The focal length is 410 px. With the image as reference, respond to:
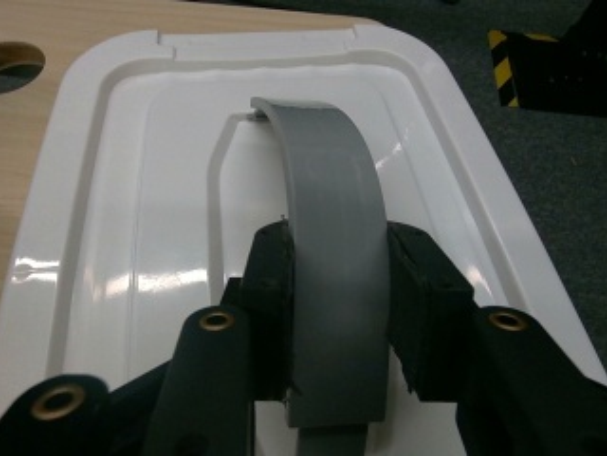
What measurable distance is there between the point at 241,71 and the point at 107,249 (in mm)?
133

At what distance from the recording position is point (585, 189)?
1.00 meters

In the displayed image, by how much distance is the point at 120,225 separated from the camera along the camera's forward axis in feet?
0.63

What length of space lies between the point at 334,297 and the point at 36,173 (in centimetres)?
17.1

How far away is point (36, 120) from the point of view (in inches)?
9.16

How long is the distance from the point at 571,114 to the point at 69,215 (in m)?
1.30

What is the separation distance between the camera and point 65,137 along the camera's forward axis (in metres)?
0.20

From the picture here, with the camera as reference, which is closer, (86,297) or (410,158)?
(86,297)

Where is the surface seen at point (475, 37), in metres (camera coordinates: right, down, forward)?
(0.535, -0.594, 1.277)

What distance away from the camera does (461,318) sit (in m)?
0.07

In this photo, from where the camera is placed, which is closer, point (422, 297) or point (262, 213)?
point (422, 297)

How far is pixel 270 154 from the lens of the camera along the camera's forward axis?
219 millimetres

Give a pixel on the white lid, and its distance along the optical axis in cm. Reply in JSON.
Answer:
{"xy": [137, 236], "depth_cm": 19.0}

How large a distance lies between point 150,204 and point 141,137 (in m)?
0.04

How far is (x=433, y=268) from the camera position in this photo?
82 mm

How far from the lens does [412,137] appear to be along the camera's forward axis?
0.754 ft

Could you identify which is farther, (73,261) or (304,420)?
(73,261)

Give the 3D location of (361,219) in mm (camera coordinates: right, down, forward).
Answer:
(14, -2, 103)
